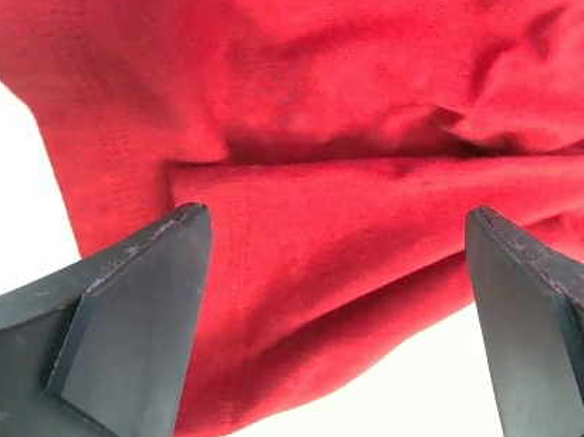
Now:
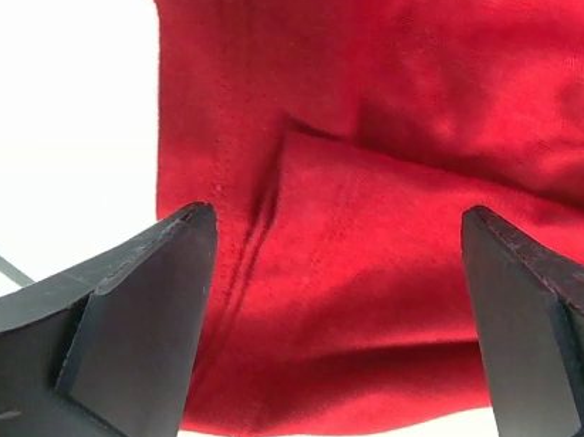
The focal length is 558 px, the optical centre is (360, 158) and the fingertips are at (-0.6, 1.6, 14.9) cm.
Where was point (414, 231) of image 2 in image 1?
[307, 217]
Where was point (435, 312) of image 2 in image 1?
[347, 275]
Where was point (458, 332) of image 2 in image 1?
[370, 283]
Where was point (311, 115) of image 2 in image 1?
[187, 152]
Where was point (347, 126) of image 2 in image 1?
[219, 152]
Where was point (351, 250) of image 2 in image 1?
[261, 250]
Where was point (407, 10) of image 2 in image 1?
[232, 48]
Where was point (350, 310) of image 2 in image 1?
[280, 299]
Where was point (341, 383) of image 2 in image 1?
[292, 358]
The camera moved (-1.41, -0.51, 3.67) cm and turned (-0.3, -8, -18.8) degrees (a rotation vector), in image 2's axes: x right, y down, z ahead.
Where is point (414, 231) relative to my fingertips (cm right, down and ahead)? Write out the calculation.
Match in image 1: (307, 217)
Lens distortion: small
Without the rotation = (307, 217) rotated by (0.3, 8, 18.8) degrees = (368, 206)
Shift in x = 368 - 414 = -46 px
Pixels from centre = 368 - 360 = 8 px
Depth = (focal length · move right - pixels from centre · move ahead) / shift = (558 · (-1.41) - 8 · 3.67) / (-46) = (-786.78 - 29.36) / (-46) = -816.14 / (-46) = 17.7 cm
Right of the camera = (x - centre x) · depth / focal length = (414 - 360) · 17.7 / 558 = 1.7 cm
Down from the camera = (y - centre y) · depth / focal length = (231 - 158) · 17.7 / 558 = 2.3 cm
Offset = (right, down, depth) - fingertips = (1.7, 2.3, 17.7) - (-0.6, 1.6, 14.9) = (2.3, 0.7, 2.8) cm
Would closing now pinch that exact spot? no
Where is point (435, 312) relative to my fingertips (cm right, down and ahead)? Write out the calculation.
Match in image 1: (347, 275)
Lens distortion: small
Without the rotation = (347, 275) rotated by (0.3, 8, 18.8) degrees = (387, 274)
Shift in x = 387 - 435 = -48 px
Pixels from centre = 387 - 360 = 27 px
Depth = (focal length · move right - pixels from centre · move ahead) / shift = (558 · (-1.41) - 27 · 3.67) / (-48) = (-786.78 - 99.09) / (-48) = -885.87 / (-48) = 18.5 cm
Right of the camera = (x - centre x) · depth / focal length = (435 - 360) · 18.5 / 558 = 2.5 cm
Down from the camera = (y - centre y) · depth / focal length = (312 - 158) · 18.5 / 558 = 5.1 cm
Offset = (right, down, depth) - fingertips = (2.5, 5.1, 18.5) - (-0.6, 1.6, 14.9) = (3.1, 3.5, 3.6) cm
Would closing now pinch that exact spot? no
